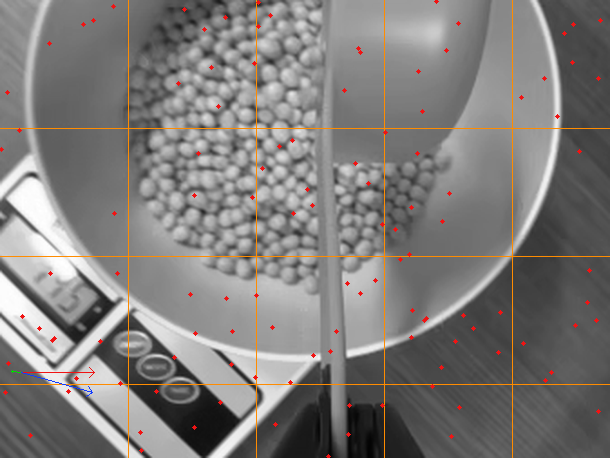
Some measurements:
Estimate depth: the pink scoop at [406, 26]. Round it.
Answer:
about 10 cm
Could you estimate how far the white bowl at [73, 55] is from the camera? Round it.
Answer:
about 20 cm
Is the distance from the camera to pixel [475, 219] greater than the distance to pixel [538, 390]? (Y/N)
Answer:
N
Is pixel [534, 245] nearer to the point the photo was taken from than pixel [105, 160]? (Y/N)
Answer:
N
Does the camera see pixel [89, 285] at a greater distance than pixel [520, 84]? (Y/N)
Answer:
Y
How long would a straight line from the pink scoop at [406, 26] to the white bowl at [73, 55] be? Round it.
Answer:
about 14 cm
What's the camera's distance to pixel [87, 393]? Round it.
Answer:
about 26 cm
